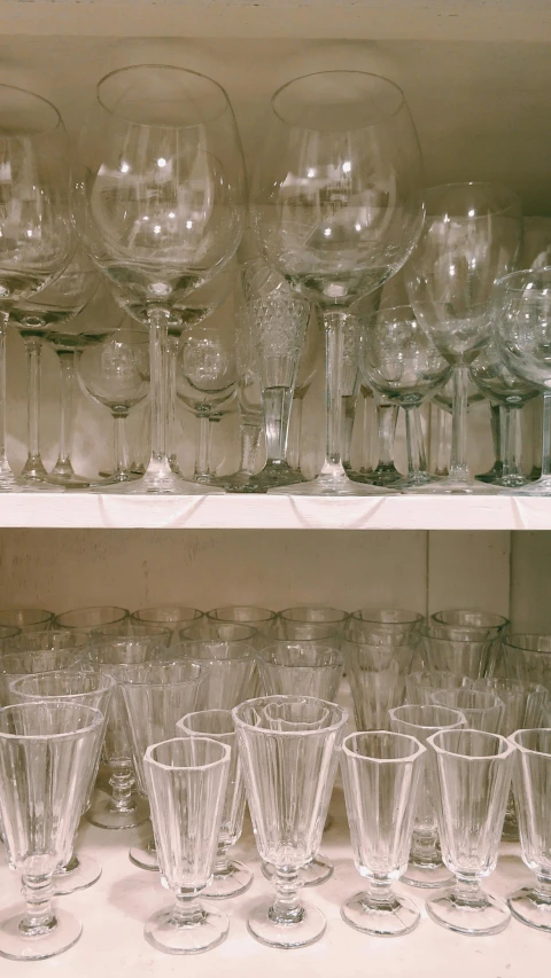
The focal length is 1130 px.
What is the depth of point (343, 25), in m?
0.59
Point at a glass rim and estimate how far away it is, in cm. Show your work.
Position in the image: (164, 69)
Edge pixels: (95, 86), (229, 100)
Size in the image = sqrt((229 - 95)^2 + (100 - 86)^2) = 135 px
Real size ≈ 7.1 cm
Distance = focal length * real size / size in the image = 1130 * 7.1 / 135 = 59.4 cm
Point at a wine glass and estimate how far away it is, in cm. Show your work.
Position in the image: (162, 212)
Edge pixels: (162, 68), (162, 491)
Size in the image = 491 - 68 = 423 px
Real size ≈ 22.6 cm
Distance = focal length * real size / size in the image = 1130 * 22.6 / 423 = 60.4 cm
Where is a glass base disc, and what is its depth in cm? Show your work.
Position in the image: (186, 933)
Edge pixels: (144, 935), (229, 929)
Size in the image = sqrt((229 - 144)^2 + (935 - 929)^2) = 85 px
Real size ≈ 4.2 cm
Distance = focal length * real size / size in the image = 1130 * 4.2 / 85 = 55.8 cm
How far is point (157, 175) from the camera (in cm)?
59.1
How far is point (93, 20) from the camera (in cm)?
58.9
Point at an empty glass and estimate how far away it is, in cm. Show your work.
Position in the image: (288, 802)
Edge pixels: (286, 946), (290, 696)
Size in the image = sqrt((290 - 286)^2 + (946 - 696)^2) = 250 px
Real size ≈ 12.4 cm
Distance = focal length * real size / size in the image = 1130 * 12.4 / 250 = 56.0 cm
